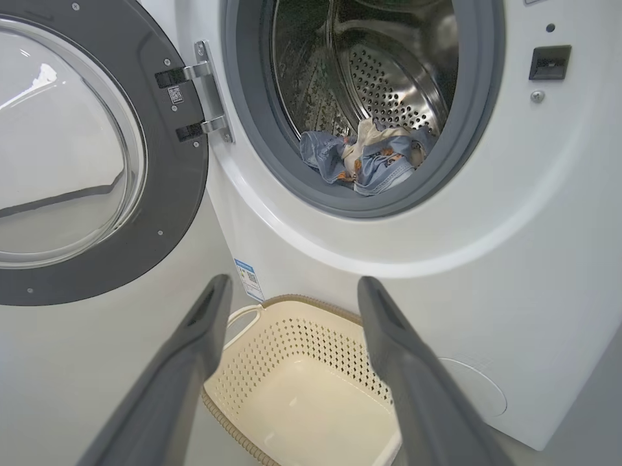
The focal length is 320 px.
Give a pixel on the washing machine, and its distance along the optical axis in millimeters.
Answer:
(551,259), 262 millimeters

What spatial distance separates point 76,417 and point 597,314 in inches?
29.12

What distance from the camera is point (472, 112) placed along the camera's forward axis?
257 mm

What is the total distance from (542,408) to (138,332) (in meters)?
0.714

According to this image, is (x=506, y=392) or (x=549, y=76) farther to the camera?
(x=506, y=392)

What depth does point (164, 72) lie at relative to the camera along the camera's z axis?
1.267 ft

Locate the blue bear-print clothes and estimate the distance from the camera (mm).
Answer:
(367,162), 419 mm

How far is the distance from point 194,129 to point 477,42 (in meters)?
0.347

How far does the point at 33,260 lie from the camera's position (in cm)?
38.3

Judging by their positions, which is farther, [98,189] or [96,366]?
[96,366]

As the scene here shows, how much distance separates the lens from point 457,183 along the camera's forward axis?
297 millimetres

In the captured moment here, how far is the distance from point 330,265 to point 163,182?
0.265 m

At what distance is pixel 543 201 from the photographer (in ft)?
0.810

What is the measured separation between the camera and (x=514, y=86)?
0.764 ft

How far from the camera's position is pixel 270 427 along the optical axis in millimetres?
480

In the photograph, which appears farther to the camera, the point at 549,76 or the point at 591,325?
the point at 591,325

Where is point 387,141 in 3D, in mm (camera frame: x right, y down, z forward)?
(95, -115, 403)

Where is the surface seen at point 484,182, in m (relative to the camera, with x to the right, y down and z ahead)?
(0.147, -0.043, 0.281)

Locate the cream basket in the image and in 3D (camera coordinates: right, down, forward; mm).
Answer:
[298,382], at (-22, 252, 538)

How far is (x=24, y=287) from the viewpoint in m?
0.398
